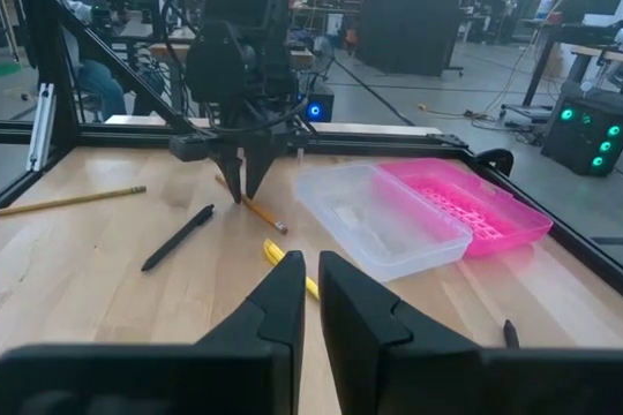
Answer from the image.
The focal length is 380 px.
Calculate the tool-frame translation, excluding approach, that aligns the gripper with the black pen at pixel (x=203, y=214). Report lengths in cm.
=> Left: 10.6 cm, then down: 12.3 cm
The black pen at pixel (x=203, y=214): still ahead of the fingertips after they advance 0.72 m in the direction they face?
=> No
